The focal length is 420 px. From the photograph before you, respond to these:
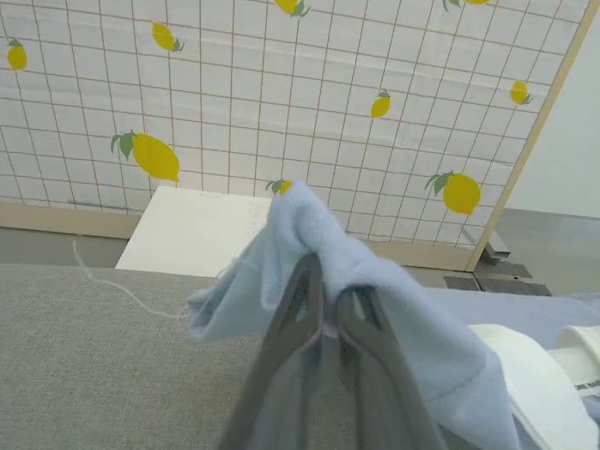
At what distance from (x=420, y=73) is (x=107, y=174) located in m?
0.584

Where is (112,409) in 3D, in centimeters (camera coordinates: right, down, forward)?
(-10.2, 10.0, 22.5)

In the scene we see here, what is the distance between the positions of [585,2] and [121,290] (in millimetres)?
762

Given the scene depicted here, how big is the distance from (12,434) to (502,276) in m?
0.961

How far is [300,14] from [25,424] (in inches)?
24.07

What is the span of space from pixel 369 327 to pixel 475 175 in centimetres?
79.6

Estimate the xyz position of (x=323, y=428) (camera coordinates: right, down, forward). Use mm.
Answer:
(13, 113, 228)

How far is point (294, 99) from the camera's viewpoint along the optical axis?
70.9 centimetres

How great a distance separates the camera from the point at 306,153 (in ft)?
2.514

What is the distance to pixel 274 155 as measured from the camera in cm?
76.8

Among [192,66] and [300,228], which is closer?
[300,228]

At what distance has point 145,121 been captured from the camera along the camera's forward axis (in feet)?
2.386

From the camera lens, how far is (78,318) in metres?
0.281

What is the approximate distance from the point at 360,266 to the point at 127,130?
2.405ft

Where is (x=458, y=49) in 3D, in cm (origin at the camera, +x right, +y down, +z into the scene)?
(25.4, -28.1, 66.5)

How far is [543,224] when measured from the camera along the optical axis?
110.1 centimetres

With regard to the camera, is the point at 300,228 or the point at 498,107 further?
the point at 498,107

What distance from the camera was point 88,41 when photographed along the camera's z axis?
0.650 metres

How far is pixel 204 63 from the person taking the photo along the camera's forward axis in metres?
0.674

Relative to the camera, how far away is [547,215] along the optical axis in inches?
43.09

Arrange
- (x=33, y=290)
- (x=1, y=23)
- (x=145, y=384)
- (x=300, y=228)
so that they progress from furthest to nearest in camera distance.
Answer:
1. (x=1, y=23)
2. (x=33, y=290)
3. (x=145, y=384)
4. (x=300, y=228)

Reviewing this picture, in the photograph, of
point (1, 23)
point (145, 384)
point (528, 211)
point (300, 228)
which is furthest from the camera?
point (528, 211)

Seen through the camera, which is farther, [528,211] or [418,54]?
[528,211]
